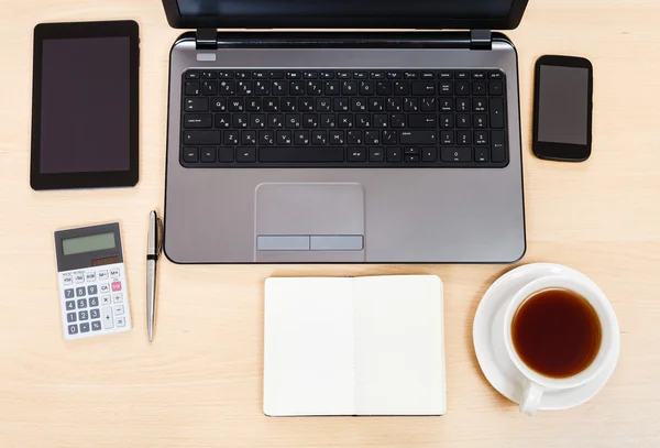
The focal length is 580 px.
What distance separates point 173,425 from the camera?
26.1 inches

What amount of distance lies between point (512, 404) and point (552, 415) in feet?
0.16

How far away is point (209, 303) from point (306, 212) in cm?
16

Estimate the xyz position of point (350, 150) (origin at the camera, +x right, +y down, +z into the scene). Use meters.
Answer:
(0.02, -0.09, 0.70)

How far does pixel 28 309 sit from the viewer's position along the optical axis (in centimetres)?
69

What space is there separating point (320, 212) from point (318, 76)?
0.17 metres

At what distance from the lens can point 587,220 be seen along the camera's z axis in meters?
0.71

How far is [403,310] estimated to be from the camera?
67 cm

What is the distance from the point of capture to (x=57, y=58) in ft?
2.36

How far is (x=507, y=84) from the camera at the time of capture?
2.34 ft

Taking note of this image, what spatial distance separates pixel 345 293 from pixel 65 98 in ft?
1.37

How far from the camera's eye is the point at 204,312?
686 millimetres

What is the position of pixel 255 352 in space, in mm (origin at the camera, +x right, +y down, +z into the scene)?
(-87, 151, 677)

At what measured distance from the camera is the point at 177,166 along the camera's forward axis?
2.28 feet

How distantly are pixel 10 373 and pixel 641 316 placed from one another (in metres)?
0.74

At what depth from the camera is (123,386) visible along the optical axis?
0.67 metres

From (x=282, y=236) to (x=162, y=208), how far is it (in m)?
0.16

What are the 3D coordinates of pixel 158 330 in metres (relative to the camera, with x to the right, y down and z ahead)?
(-0.20, 0.13, 0.68)
